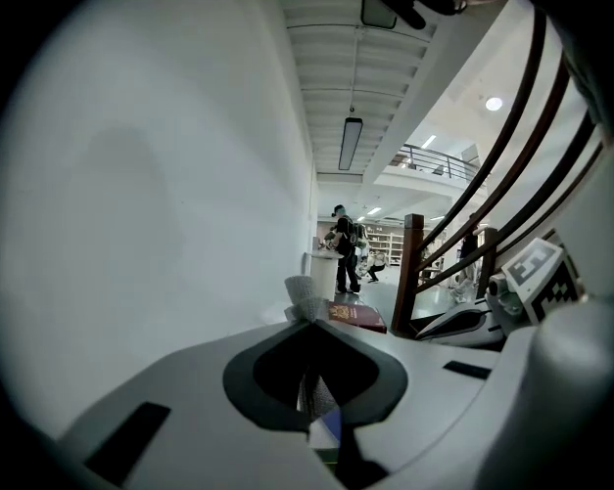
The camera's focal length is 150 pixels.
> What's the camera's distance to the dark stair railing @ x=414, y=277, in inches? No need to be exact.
Maybe 51 inches.
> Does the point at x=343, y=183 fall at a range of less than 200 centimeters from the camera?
no
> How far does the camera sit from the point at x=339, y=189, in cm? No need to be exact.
Its depth is about 415 centimeters.
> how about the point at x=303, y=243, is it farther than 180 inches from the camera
no
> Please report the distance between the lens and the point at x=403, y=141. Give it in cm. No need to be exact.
Approximately 154 centimeters.
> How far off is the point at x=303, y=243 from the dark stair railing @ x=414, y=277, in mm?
It comes to 1443 millimeters.
